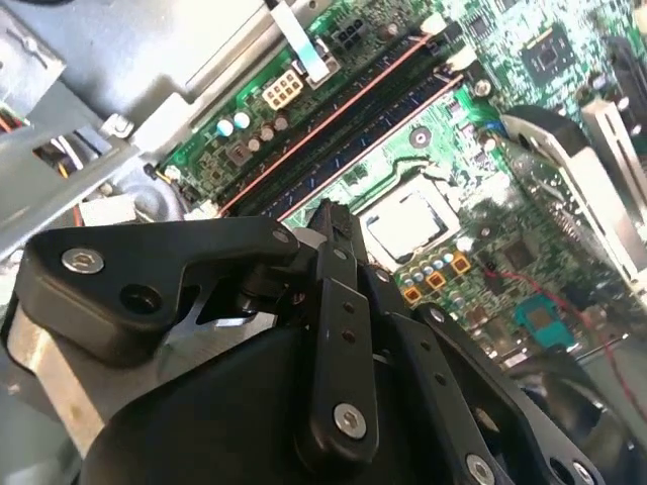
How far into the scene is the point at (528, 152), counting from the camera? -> 17.8 cm
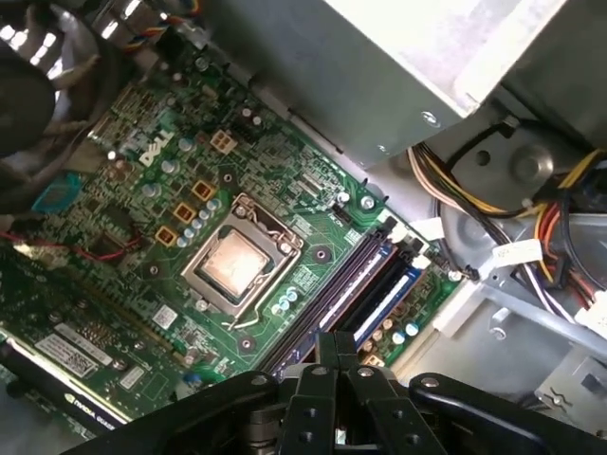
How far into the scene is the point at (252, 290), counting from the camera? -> 23.4 cm
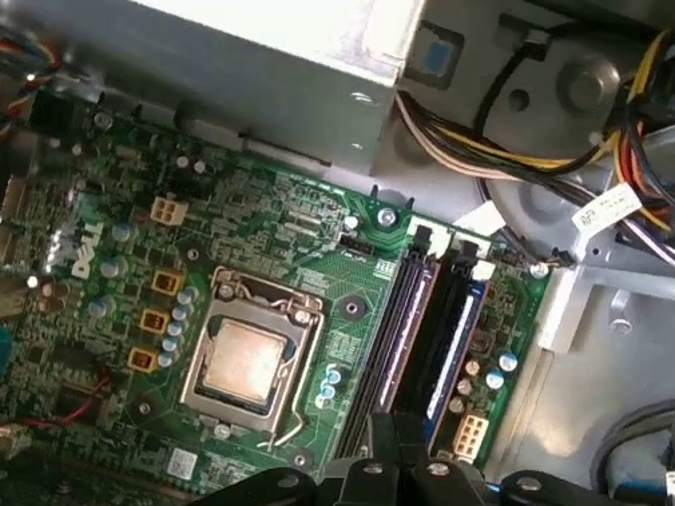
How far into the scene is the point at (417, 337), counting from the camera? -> 23.4 cm
